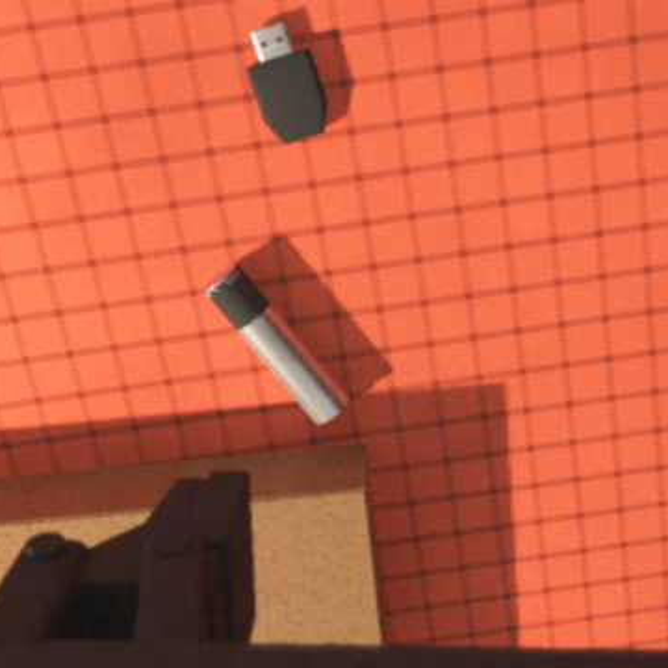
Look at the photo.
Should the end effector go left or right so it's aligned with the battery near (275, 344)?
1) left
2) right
1)
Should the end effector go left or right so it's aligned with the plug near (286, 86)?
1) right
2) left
2)
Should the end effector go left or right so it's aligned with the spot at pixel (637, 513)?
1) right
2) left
1)
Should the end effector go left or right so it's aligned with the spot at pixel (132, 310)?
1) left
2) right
1)
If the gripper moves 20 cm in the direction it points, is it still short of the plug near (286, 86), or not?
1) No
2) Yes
1)
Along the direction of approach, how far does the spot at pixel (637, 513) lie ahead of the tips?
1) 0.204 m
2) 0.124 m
2)
